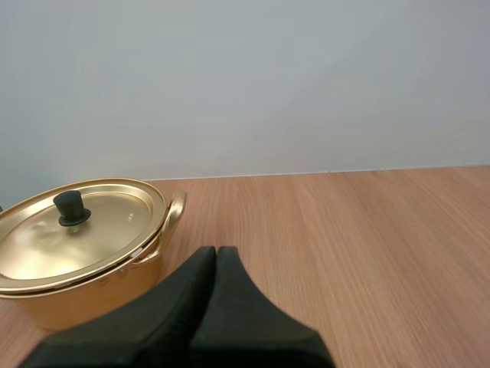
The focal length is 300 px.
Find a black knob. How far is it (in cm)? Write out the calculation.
Location: (69, 202)
Endpoints: (68, 190), (76, 224)
Size in the image = √((76 − 68)² + (224 − 190)²) = 35 px
True size ≈ 3.2 cm
Distance = focal length × true size / size in the image = 300 × 3.2 / 35 = 27.4 cm
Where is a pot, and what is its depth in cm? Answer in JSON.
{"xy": [82, 244], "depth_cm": 25.2}
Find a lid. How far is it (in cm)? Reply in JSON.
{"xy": [62, 243], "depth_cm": 25.6}
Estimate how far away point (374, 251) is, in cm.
32.9
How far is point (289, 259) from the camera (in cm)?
32.6
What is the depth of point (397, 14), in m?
0.389
